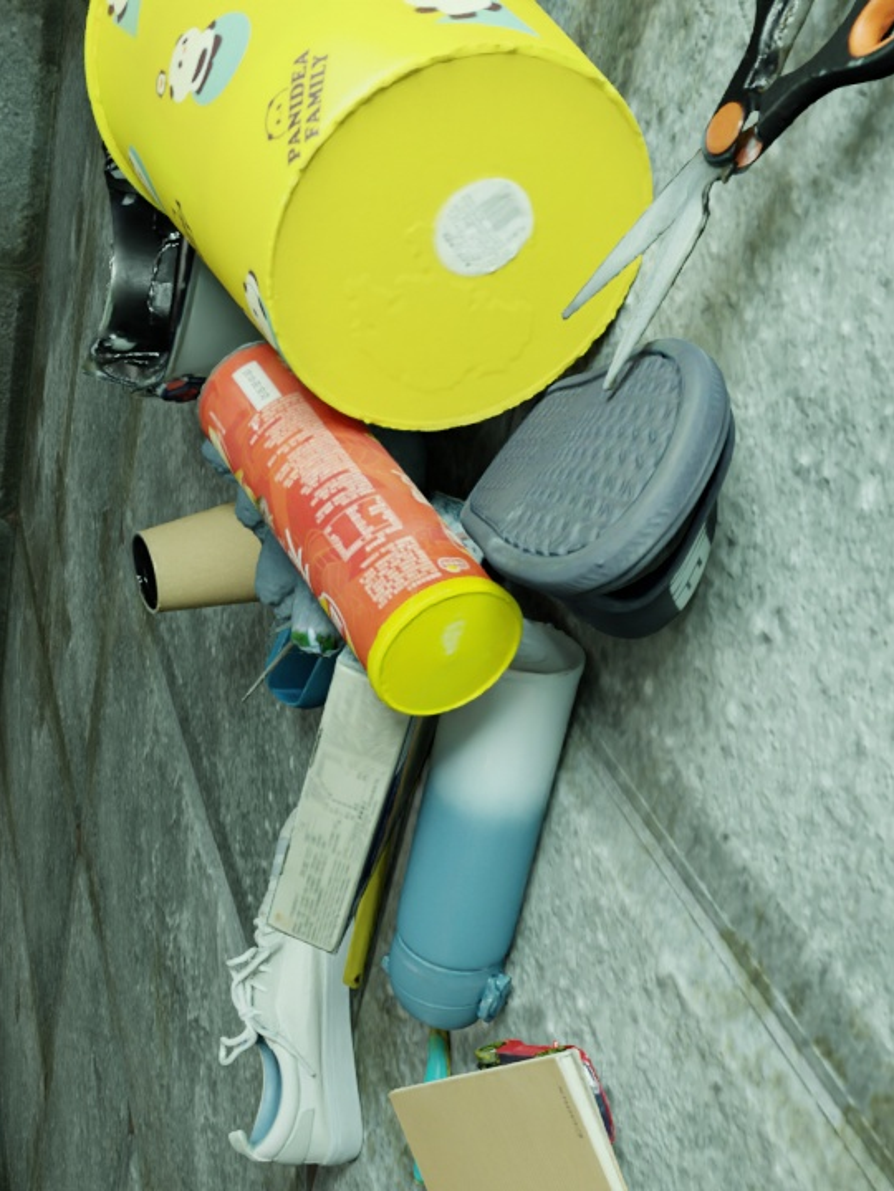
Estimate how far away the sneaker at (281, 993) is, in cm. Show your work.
Edge pixels: (288, 820), (317, 1166)
Physical size parallel to the image plane: about 23.9 cm
Size in pixels = sqrt((317 - 288)^2 + (1166 - 820)^2) = 347 px
Focal length: about 1520 px
Distance = focal length * physical size / size in pixels = 1520 * 23.9 / 347 = 104.7 cm
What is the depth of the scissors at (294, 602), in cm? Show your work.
Edge pixels: (245, 494), (278, 701)
Physical size parallel to the image plane: about 12.8 cm
Size in pixels = sqrt((278 - 245)^2 + (701 - 494)^2) = 210 px
Distance = focal length * physical size / size in pixels = 1520 * 12.8 / 210 = 92.6 cm
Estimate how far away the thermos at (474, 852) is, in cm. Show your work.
Edge pixels: (528, 621), (432, 1028)
Physical size parallel to the image plane: about 21.3 cm
Size in pixels = sqrt((528 - 432)^2 + (1028 - 621)^2) = 418 px
Distance = focal length * physical size / size in pixels = 1520 * 21.3 / 418 = 77.5 cm
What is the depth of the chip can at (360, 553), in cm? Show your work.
Edge pixels: (207, 378), (478, 697)
Physical size parallel to the image plane: about 19.6 cm
Size in pixels = sqrt((478 - 207)^2 + (697 - 378)^2) = 419 px
Distance = focal length * physical size / size in pixels = 1520 * 19.6 / 419 = 71.1 cm
